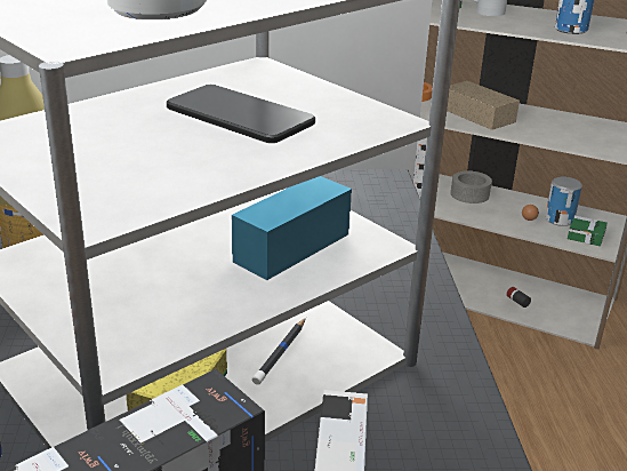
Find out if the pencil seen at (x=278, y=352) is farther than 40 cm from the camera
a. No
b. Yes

b. Yes

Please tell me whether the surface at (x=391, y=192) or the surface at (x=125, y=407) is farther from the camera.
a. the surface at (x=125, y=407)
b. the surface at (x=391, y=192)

b. the surface at (x=391, y=192)

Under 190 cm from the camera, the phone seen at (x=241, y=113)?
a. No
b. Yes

b. Yes

